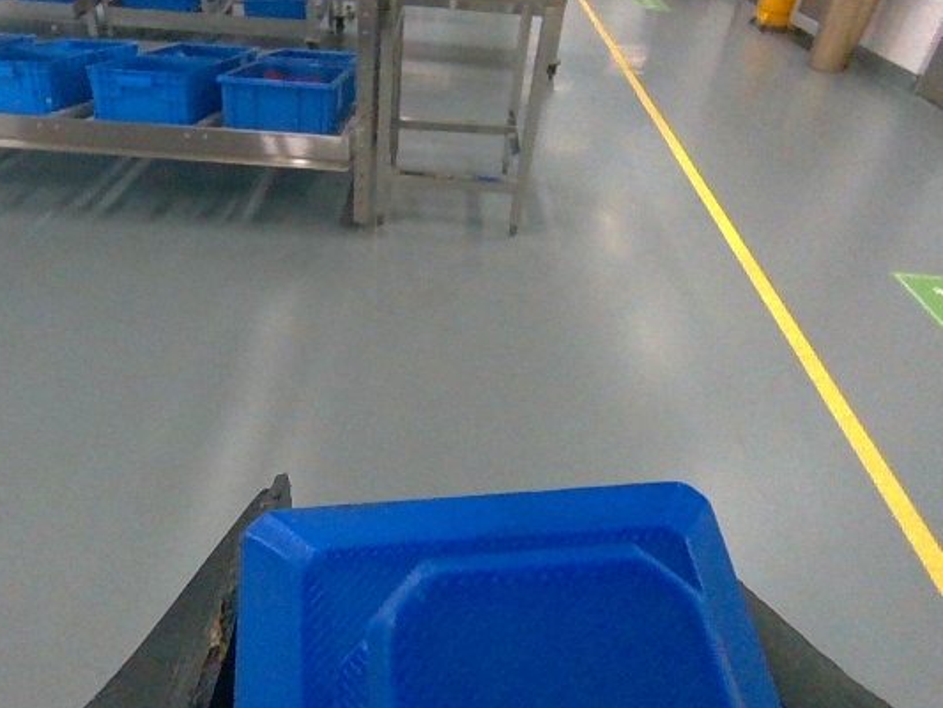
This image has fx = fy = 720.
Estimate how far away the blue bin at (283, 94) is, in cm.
213.6
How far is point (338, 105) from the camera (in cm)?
221.6
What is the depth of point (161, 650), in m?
0.067
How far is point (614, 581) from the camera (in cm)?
6.4
